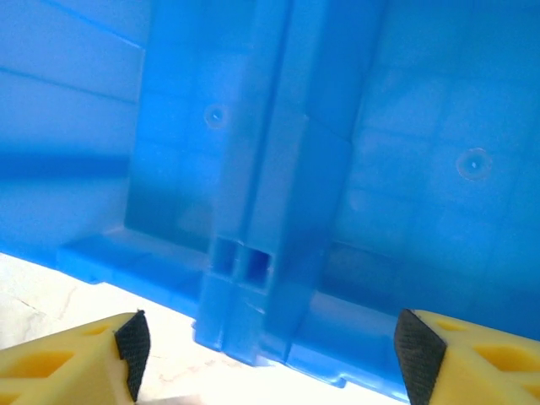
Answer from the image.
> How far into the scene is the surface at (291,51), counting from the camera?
9.1 cm
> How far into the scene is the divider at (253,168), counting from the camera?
9.6 cm
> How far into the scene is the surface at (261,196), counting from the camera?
9.7 cm
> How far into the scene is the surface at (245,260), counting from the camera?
10.0 cm
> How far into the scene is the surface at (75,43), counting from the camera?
18.5 cm
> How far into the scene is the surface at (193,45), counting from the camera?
21.7 cm
